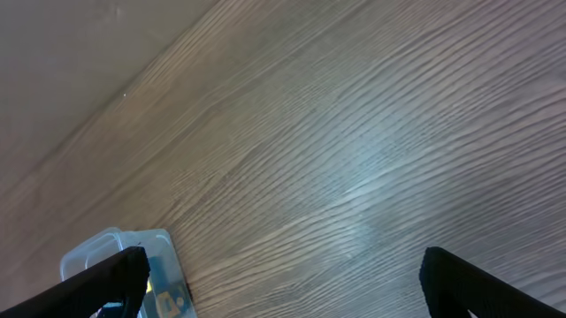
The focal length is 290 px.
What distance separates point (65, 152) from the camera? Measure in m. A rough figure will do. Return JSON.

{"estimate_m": 0.60}

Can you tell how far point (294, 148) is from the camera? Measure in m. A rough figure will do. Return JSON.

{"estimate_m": 0.40}

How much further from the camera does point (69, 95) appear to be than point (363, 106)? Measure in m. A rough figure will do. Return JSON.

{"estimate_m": 0.15}

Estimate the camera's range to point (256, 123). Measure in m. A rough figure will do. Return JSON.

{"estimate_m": 0.43}

